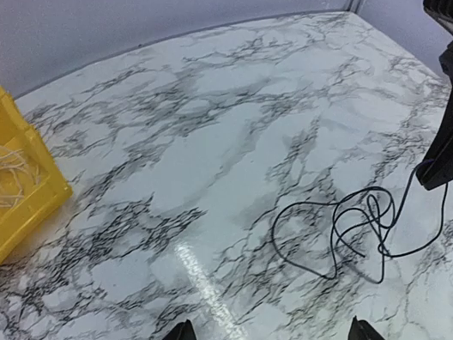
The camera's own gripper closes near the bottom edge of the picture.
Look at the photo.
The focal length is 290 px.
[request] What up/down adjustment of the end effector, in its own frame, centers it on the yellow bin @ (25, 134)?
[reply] 0.05 meters up
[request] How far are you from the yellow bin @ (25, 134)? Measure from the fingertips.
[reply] 0.27 meters
